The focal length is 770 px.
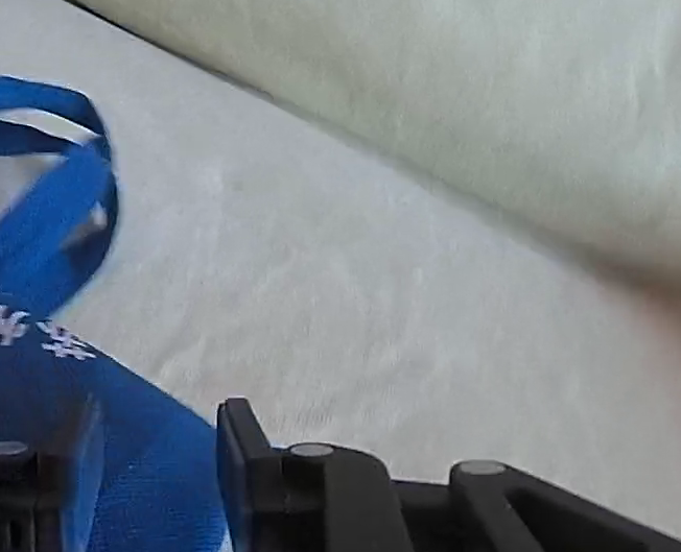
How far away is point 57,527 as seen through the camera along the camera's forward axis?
0.10 meters

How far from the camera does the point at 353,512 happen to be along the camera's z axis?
0.285ft

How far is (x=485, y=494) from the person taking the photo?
91 mm

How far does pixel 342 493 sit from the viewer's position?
92 millimetres
